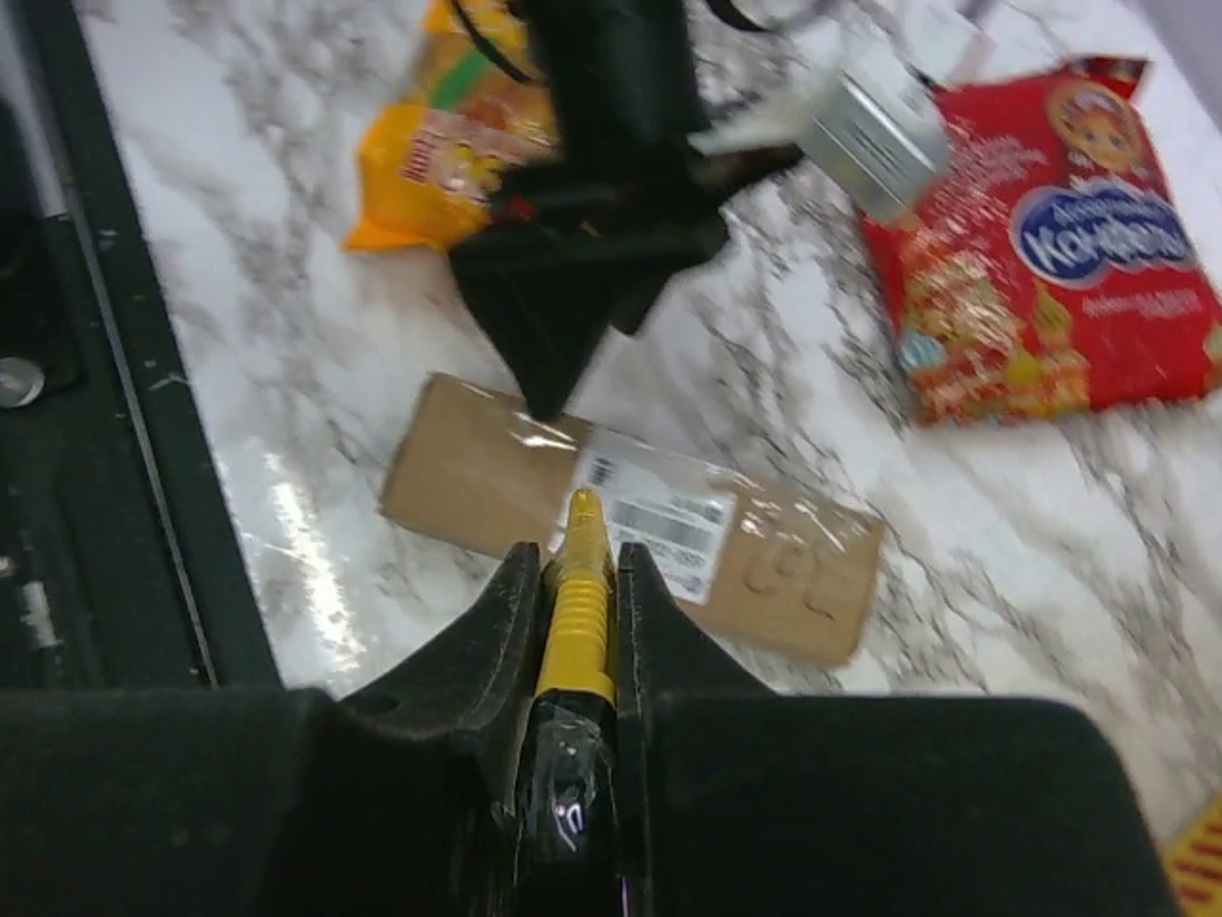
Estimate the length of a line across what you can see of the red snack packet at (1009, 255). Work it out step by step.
Real size ≈ 18.4 cm
Edge pixels: (883, 282), (1178, 220)
Apparent size = sqrt((1178 - 883)^2 + (282 - 220)^2) = 301 px
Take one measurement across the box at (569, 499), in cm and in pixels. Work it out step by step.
Real size ≈ 23.1 cm
Edge pixels: (402, 446), (871, 597)
Apparent size = sqrt((871 - 402)^2 + (597 - 446)^2) = 493 px
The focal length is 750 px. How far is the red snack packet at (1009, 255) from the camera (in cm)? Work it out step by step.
Distance from the camera = focal length * real size / apparent size = 750 * 18.4 / 301 = 45.8 cm
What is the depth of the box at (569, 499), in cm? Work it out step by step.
Distance from the camera = focal length * real size / apparent size = 750 * 23.1 / 493 = 35.1 cm
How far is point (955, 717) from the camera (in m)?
0.034
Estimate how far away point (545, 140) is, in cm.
39.7
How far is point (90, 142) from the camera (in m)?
0.458
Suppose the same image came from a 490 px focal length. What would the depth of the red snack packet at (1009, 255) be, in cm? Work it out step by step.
Distance from the camera = focal length * real size / apparent size = 490 * 18.4 / 301 = 30.0 cm
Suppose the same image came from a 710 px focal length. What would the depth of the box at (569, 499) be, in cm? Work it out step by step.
Distance from the camera = focal length * real size / apparent size = 710 * 23.1 / 493 = 33.3 cm
